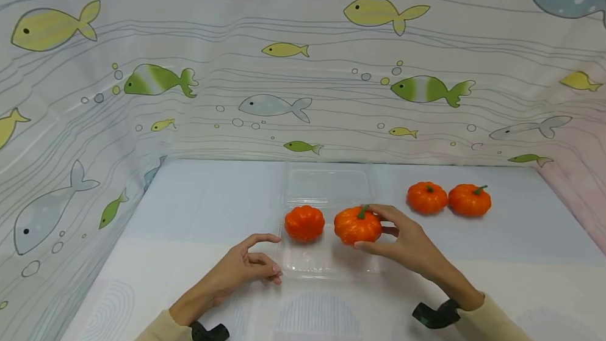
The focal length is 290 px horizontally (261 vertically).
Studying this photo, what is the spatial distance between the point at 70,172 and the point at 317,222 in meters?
0.43

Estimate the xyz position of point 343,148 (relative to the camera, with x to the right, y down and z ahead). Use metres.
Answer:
(0.107, -0.064, 0.749)

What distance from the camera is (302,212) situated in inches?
22.08

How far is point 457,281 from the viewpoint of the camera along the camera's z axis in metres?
0.41

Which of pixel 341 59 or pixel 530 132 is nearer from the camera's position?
pixel 341 59

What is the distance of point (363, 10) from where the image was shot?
0.51 m

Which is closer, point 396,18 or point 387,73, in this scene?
point 396,18

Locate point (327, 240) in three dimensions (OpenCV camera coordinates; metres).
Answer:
(0.050, 0.162, 0.597)

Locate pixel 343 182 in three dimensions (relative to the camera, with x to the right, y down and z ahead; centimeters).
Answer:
(10.0, 3.3, 71.0)

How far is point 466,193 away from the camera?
2.117 ft

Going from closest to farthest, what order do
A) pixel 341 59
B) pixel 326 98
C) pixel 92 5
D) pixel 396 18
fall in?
pixel 92 5 < pixel 396 18 < pixel 341 59 < pixel 326 98

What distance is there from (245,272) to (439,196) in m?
0.44

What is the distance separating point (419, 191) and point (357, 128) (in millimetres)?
217

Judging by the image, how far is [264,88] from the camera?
2.029ft

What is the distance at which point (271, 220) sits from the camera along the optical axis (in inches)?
24.98

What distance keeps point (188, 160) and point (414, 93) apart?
59.8 centimetres

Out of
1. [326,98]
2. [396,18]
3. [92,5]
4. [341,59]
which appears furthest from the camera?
[326,98]

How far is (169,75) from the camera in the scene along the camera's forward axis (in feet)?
1.93

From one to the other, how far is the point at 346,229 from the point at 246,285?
225mm

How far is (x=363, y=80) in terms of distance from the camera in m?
0.61

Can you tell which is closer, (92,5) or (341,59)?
(92,5)

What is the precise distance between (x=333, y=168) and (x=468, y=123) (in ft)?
1.11

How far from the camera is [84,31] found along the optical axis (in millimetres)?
424
